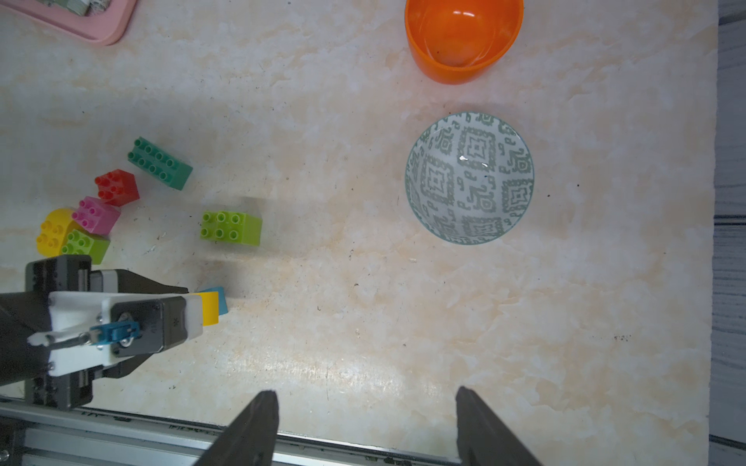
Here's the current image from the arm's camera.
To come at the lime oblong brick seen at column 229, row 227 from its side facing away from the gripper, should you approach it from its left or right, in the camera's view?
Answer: left
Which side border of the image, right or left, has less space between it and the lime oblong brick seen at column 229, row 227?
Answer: left
